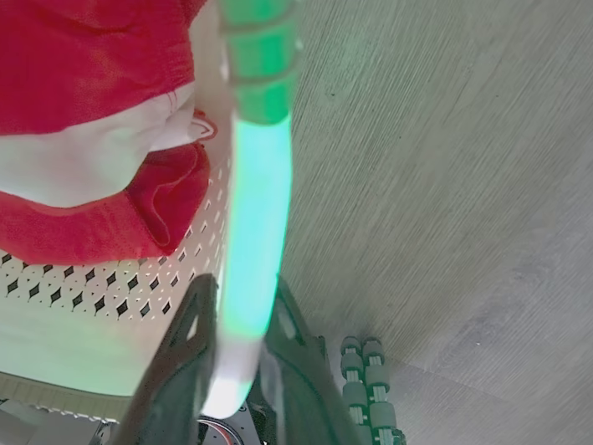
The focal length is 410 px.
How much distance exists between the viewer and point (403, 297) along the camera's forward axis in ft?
1.507

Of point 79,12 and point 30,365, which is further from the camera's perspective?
point 30,365

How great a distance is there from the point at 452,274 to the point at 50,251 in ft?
1.249

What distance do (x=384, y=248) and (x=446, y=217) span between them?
0.063m

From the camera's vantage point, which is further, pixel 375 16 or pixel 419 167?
pixel 419 167

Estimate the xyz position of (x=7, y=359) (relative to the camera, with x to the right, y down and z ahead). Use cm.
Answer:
(-13.4, 6.4, 17.3)

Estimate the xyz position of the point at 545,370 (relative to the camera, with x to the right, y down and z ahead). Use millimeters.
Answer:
(274, 164, 500)

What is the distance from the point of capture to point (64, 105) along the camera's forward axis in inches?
5.34

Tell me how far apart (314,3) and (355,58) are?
0.056m

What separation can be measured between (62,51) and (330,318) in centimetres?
39.1

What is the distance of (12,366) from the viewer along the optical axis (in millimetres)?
172

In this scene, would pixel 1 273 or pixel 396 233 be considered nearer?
pixel 1 273

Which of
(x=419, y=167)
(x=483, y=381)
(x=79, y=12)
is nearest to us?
(x=79, y=12)

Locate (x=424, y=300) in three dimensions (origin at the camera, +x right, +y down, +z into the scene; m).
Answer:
(0.132, 0.082, 0.463)

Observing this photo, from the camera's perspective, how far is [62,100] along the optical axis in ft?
0.444

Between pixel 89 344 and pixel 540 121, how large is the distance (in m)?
0.384

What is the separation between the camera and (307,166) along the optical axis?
39.6 centimetres

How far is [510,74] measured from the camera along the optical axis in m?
0.358

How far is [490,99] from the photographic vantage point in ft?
1.207

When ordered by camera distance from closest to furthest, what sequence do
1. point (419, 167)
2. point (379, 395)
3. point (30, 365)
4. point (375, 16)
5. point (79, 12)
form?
point (79, 12) → point (30, 365) → point (375, 16) → point (419, 167) → point (379, 395)

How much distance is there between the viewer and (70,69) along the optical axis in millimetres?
135

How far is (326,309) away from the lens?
46.1 cm

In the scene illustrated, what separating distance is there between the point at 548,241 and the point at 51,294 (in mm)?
429
